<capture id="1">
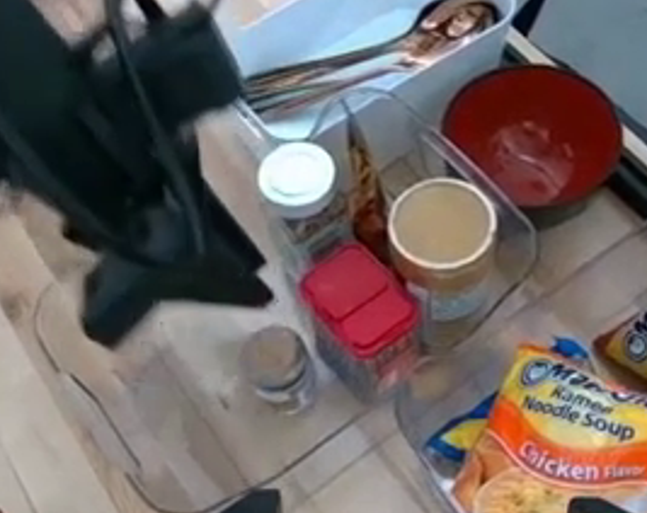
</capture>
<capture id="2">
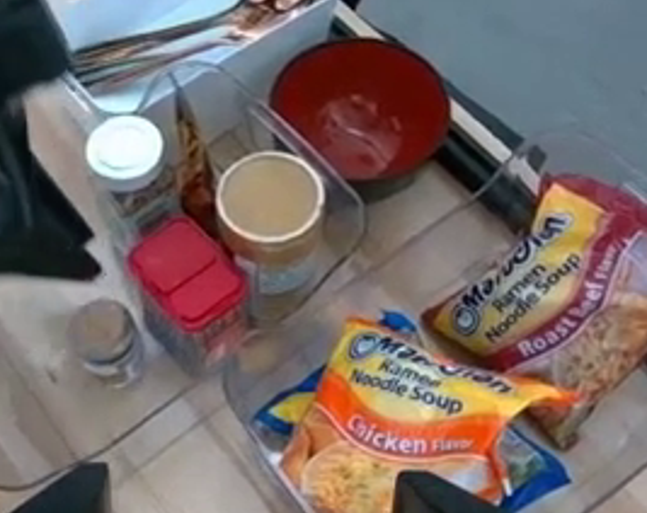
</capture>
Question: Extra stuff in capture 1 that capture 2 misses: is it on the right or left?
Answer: left

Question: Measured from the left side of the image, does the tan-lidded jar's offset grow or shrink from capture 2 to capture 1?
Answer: grow

